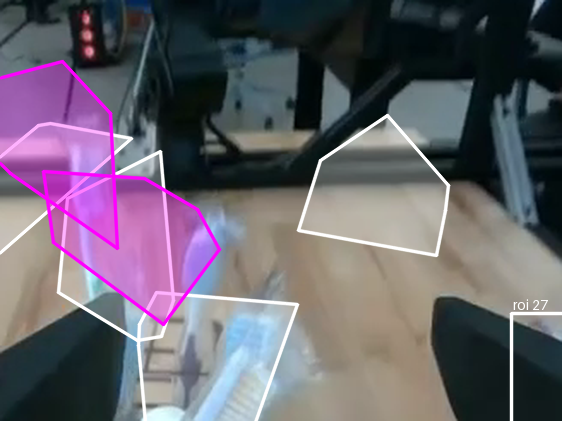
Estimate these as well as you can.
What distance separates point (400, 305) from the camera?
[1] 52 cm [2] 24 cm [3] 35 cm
[1]
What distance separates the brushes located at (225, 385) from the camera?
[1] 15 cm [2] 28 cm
[1]
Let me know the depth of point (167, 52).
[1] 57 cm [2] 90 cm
[1]
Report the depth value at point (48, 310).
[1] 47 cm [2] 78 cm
[1]
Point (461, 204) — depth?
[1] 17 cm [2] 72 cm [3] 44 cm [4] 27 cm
[2]
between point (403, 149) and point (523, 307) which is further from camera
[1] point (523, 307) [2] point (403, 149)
[2]
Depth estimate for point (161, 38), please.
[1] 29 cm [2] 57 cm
[2]
